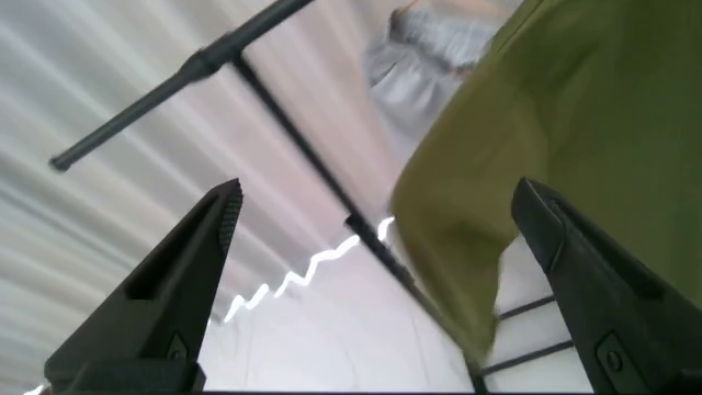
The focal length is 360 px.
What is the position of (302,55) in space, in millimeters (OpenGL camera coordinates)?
(-145, 460, -1123)

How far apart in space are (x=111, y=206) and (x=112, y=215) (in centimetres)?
4.4

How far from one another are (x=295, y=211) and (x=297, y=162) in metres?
0.253

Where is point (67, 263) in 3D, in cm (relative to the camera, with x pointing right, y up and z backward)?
(-119.5, -27.0, -150.1)

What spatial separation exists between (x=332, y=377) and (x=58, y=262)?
1246 mm

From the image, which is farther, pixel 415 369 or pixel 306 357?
pixel 306 357

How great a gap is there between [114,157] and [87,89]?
0.820 feet

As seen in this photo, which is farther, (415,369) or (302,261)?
(302,261)

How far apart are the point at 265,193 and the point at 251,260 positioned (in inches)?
15.76

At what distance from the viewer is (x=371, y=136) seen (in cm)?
135.9

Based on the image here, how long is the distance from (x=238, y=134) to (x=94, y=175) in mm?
550

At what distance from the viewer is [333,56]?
113.6 centimetres

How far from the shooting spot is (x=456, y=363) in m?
1.151

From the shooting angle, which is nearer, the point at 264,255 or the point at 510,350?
the point at 510,350

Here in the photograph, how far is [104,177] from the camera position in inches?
51.30

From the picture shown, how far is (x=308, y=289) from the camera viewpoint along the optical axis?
1696 mm

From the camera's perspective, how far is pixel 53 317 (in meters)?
1.698

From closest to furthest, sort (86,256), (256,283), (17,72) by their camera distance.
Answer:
1. (17,72)
2. (86,256)
3. (256,283)

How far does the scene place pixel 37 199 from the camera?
1.309 meters

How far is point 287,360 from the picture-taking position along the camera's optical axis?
4.885 feet

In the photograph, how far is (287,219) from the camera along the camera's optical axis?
158.3 centimetres

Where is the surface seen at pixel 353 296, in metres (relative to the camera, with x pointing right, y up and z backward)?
(0.026, -0.417, -1.537)

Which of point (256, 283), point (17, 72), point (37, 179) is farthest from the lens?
point (256, 283)
